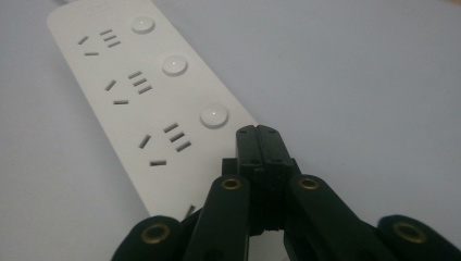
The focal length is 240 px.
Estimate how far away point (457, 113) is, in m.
0.178
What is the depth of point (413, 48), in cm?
20.8
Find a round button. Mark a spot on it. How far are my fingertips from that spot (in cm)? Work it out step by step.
Where the fingertips would meet: pixel (248, 144), depth ≈ 11.2 cm
Round button: pixel (215, 112), depth ≈ 12.3 cm
Forward = object depth - fingertip depth = 12.3 - 11.2 = 1.1 cm
Right of the fingertips ≈ -1.6 cm
Down from the fingertips ≈ -1.6 cm
Total distance = sqrt(forward^2 + right^2 + down^2) = sqrt(1.1^2 + (-1.6)^2 + (-1.6)^2) = 2.5 cm
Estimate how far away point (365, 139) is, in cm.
16.0
